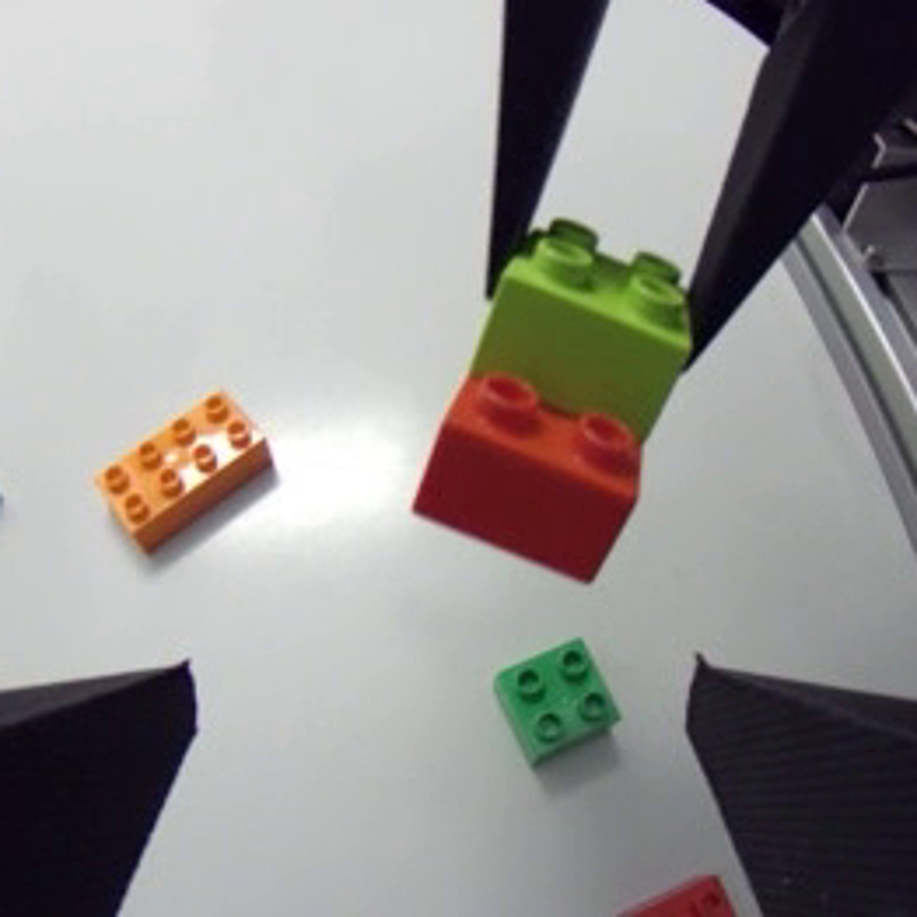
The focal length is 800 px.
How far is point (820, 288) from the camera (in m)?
0.345
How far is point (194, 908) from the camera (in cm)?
22.8
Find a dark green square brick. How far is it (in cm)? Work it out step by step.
Location: (554, 694)
Endpoints: (511, 723), (599, 679)
Span in pixels = sqrt((599 - 511)^2 + (723 - 679)^2) = 98 px
Actual span ≈ 3.2 cm
Distance from the camera = focal length * actual span / span in pixels = 800 * 3.2 / 98 = 26.1 cm
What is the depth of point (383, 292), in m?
0.357
